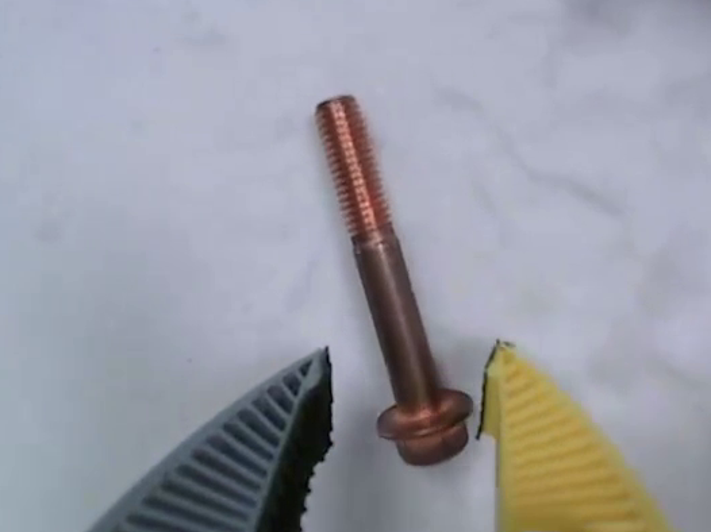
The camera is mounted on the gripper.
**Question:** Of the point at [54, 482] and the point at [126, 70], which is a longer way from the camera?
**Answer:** Looks like the point at [54, 482].

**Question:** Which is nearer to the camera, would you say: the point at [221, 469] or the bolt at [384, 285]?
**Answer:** The point at [221, 469], it seems.

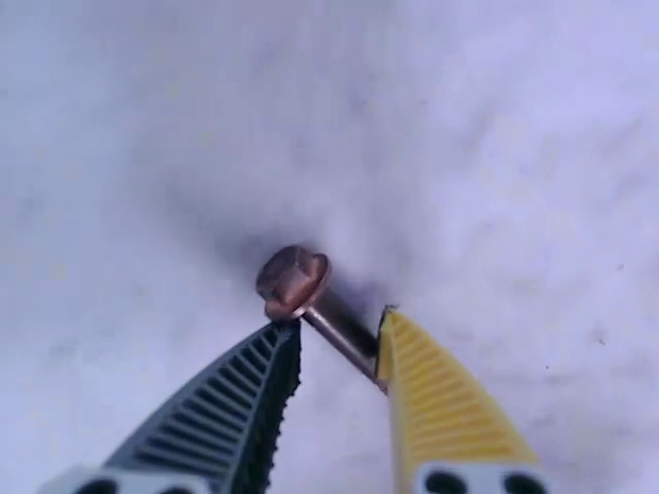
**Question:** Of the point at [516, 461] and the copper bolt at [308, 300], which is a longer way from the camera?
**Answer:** Looks like the copper bolt at [308, 300].

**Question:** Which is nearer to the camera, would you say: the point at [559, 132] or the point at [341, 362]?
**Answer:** The point at [559, 132], it seems.

